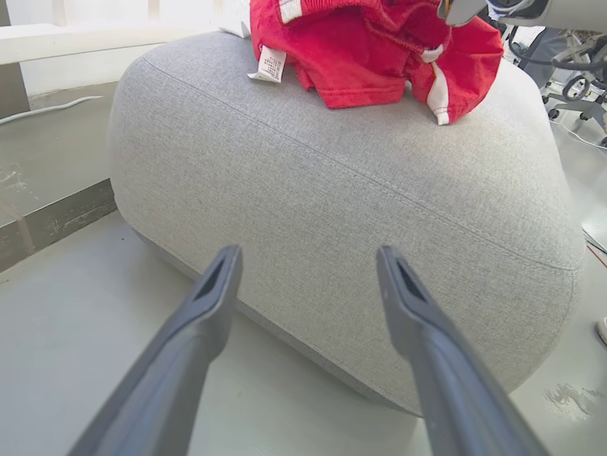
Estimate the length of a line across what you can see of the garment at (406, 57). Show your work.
True size ≈ 25.0 cm
Edge pixels: (252, 34), (497, 71)
Apparent size = sqrt((497 - 252)^2 + (71 - 34)^2) = 248 px
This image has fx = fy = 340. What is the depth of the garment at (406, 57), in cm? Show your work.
Distance from the camera = focal length * true size / apparent size = 340 * 25.0 / 248 = 34.3 cm
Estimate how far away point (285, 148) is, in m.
0.307
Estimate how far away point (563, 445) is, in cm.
50.0
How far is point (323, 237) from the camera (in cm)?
30.9
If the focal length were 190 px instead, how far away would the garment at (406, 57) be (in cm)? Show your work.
Distance from the camera = focal length * true size / apparent size = 190 * 25.0 / 248 = 19.2 cm
